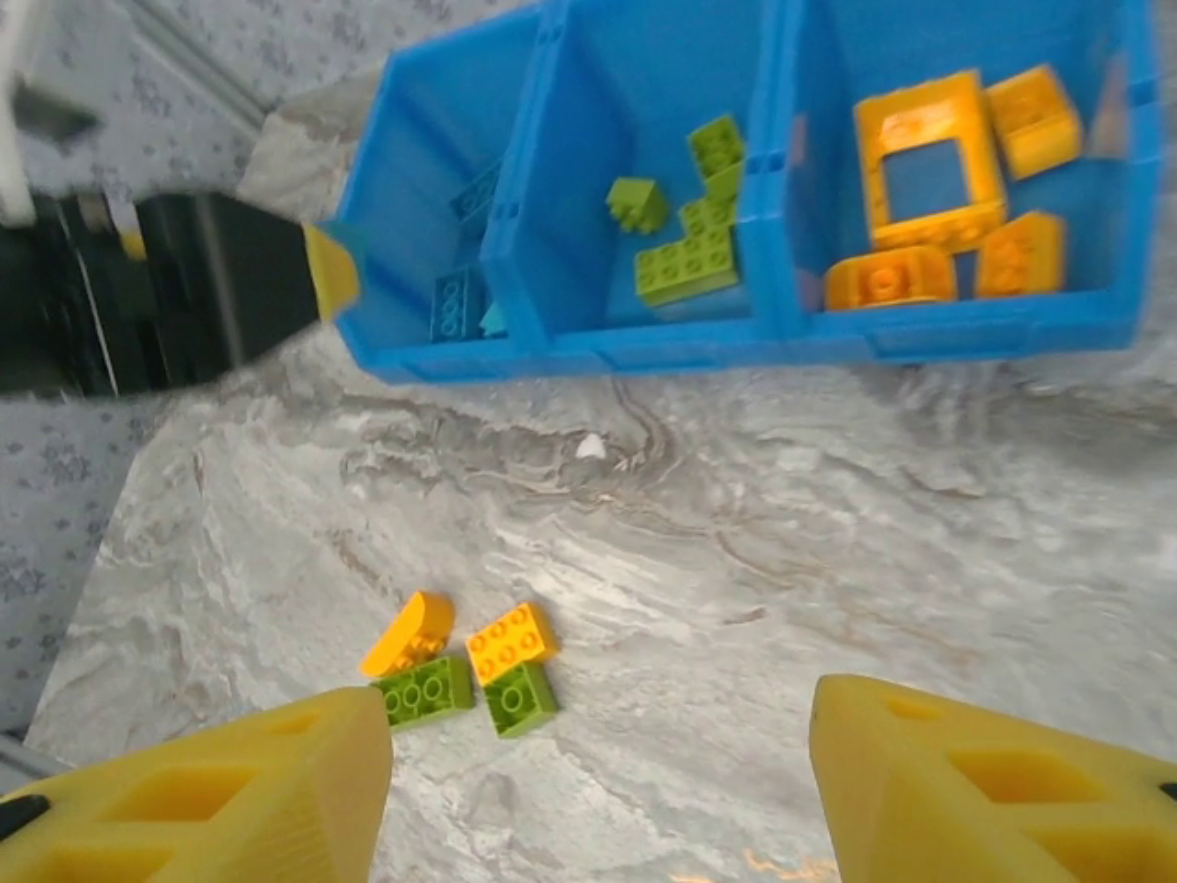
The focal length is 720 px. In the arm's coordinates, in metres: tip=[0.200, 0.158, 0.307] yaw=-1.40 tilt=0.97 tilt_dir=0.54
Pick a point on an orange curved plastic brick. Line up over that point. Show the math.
Orange curved plastic brick: at (414, 639)
Going straight down, the gripper lands at: (892, 751)
Offset right in the image ≈ -0.264 m
Offset up in the image ≈ 0.071 m
Image right, in the arm's axes = (cos(yaw), sin(yaw)) = (cos(-1.40), sin(-1.40)) = (0.170, -0.985)
Image up, in the arm's axes = (-sin(yaw), cos(yaw)) = (0.985, 0.170)
Move = offset right × image right + offset up × image up = -0.264 × (0.170, -0.985) + 0.071 × (0.985, 0.170) = (0.025, 0.272) m
Target = tip + move = (0.200, 0.158) + (0.025, 0.272) = (0.225, 0.430) m
Distance to move = √(0.025² + 0.272²) = 0.273 m
Lined up to begin with (within 0.02 m)? 0.273 ≥ 0.02, so no
